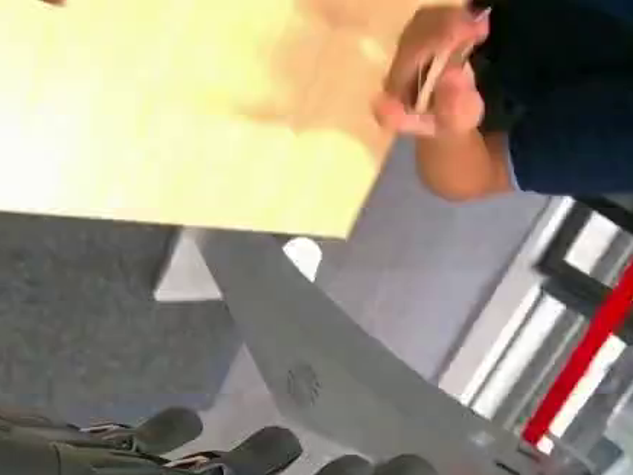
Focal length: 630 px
Need depth of pixel (434, 359) from the camera. Use cm.
350
Would you say pixel (32, 5) or pixel (106, 378) is farther from the camera?
pixel (106, 378)
does pixel (302, 356) sit closer to the lens than pixel (536, 379) does
(yes/no)
Yes.
